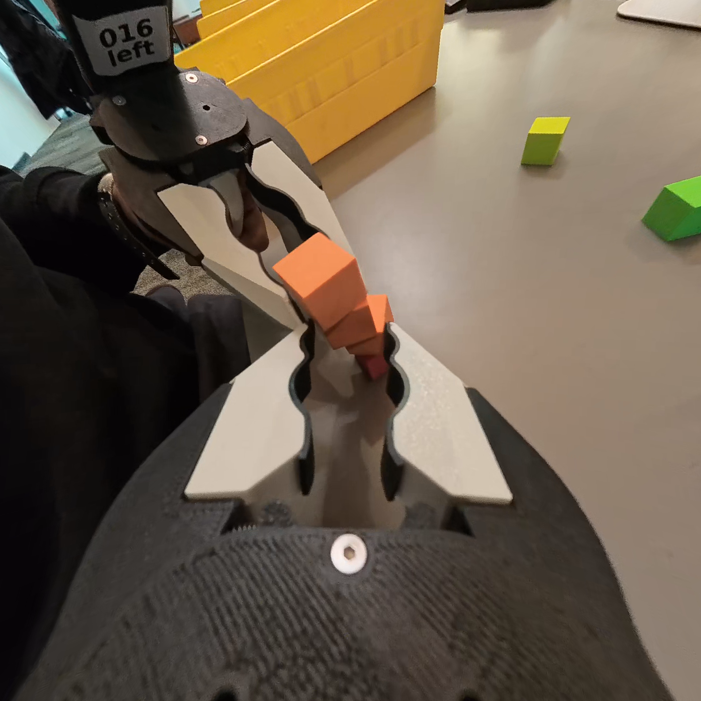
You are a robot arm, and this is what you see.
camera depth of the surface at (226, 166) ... 6.8 in.
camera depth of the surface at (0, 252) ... 7.4 in.
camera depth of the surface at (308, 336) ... 4.8 in.
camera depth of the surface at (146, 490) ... 2.5 in.
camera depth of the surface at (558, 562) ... 2.1 in.
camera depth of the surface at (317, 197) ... 6.6 in.
